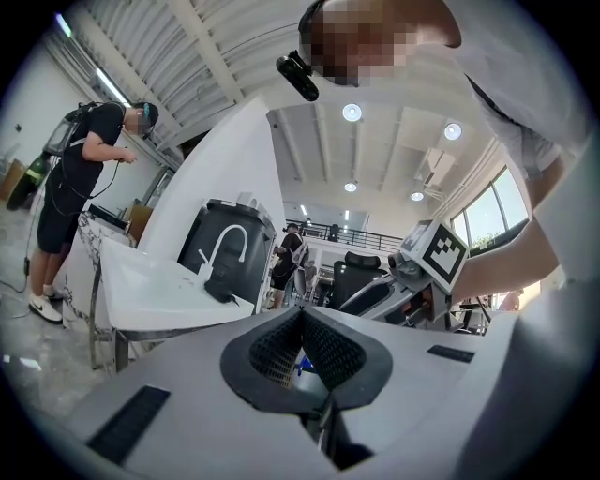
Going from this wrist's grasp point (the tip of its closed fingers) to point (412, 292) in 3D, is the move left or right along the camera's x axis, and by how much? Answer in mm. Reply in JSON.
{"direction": "right", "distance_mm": 132}

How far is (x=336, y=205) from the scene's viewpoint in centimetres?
668.5

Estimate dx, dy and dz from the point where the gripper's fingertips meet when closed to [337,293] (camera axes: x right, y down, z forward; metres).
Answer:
(0.319, 0.406, 1.015)

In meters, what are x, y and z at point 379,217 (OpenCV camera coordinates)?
(3.838, -1.036, 6.120)

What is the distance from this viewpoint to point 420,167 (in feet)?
12.357

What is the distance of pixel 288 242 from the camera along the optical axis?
2.184m

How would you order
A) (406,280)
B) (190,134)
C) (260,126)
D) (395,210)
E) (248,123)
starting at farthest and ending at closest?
1. (395,210)
2. (260,126)
3. (190,134)
4. (248,123)
5. (406,280)

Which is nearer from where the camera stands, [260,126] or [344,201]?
[260,126]

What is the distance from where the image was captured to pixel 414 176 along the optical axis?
436.4 centimetres

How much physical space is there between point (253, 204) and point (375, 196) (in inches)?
242.82

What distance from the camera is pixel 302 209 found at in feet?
24.531

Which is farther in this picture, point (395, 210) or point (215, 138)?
point (395, 210)

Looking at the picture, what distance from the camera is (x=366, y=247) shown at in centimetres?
608.5

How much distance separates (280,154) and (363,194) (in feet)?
14.352

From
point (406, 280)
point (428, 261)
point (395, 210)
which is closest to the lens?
point (428, 261)

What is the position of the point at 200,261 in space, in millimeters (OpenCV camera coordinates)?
(-676, 148, 853)

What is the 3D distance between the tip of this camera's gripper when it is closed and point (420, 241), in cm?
15.6

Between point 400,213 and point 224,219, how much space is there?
746.7 centimetres

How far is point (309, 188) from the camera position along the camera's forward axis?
23.402 feet

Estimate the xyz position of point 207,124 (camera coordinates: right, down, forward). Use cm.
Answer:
(-139.8, -178.7, 158.5)

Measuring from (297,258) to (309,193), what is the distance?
5596 millimetres

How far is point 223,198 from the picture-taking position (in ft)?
6.732

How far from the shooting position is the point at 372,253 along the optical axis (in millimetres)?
5537

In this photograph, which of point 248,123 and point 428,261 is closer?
point 428,261

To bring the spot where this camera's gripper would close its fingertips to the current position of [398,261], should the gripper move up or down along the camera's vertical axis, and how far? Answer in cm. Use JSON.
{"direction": "up", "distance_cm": 2.1}

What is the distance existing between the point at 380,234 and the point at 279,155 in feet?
19.045

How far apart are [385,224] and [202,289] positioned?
716.2 centimetres
